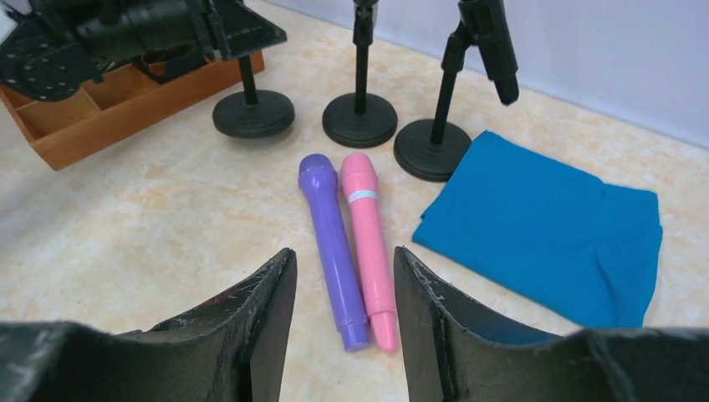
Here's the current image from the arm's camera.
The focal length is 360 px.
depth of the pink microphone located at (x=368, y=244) About 386 mm.
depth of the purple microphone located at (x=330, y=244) About 386 mm.
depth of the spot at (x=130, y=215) About 442 mm.
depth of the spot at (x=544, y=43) About 583 mm.
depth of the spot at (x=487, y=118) About 562 mm.
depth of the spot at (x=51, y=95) About 337 mm.
